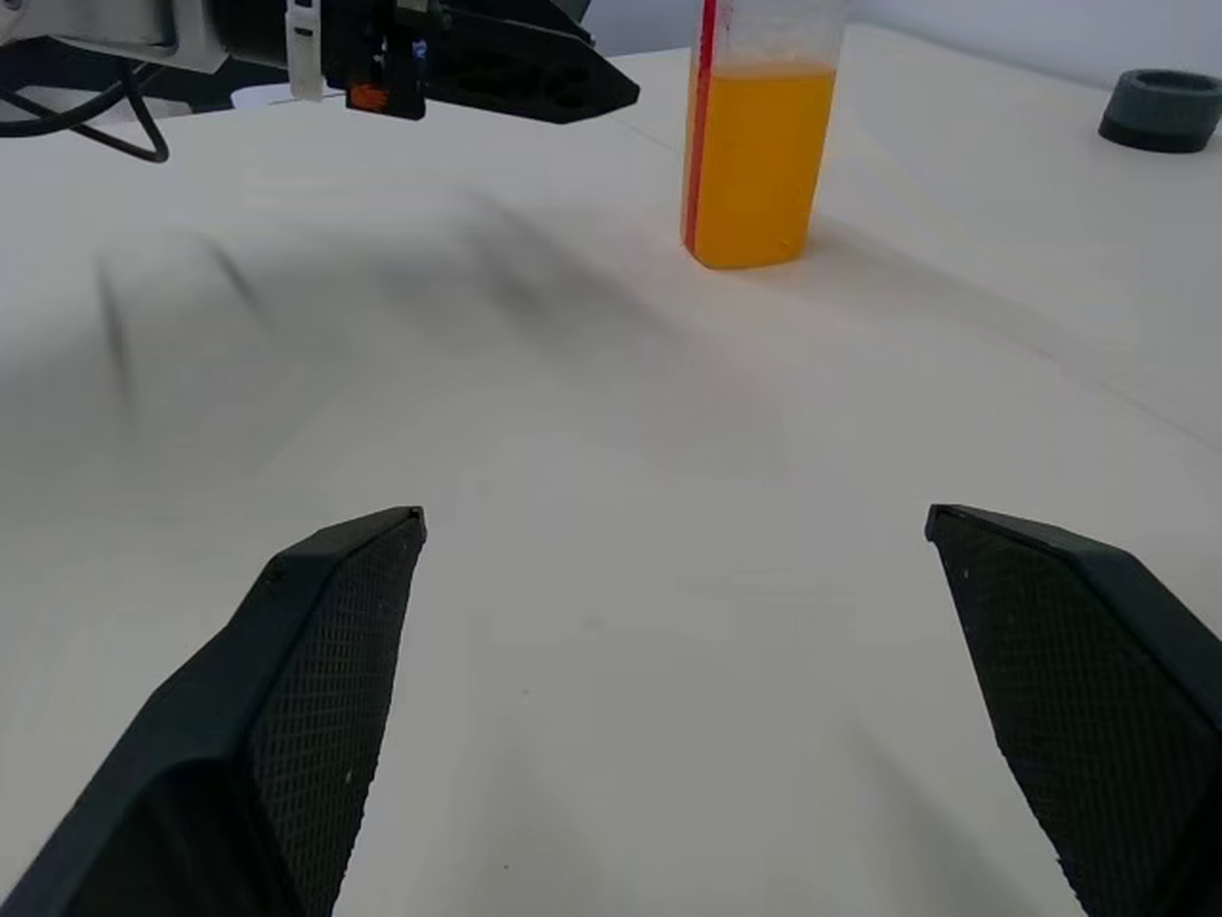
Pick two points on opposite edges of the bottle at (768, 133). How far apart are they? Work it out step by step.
Physical size ≈ 6.2 cm
Endpoints: (688, 124), (826, 140)
Size in pixels = √((826 - 688)² + (140 - 124)²) = 139 px
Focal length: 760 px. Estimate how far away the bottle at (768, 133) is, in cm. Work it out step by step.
Distance = focal length · physical size / size in pixels = 760 · 6.2 / 139 = 33.9 cm
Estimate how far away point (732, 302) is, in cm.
32.7
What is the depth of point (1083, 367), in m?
0.287
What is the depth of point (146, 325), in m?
0.317
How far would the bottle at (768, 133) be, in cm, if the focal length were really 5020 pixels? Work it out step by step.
Distance = focal length · physical size / size in pixels = 5020 · 6.2 / 139 = 223.9 cm
